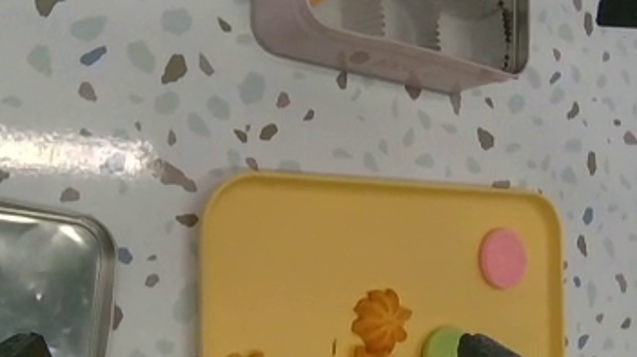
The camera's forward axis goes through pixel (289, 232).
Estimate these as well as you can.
What is the position of the pink disc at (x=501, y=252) relative to the gripper's fingertip point, as x, y, z in cm with camera axes x right, y down, z forward? -> (16.4, -0.9, 37.1)
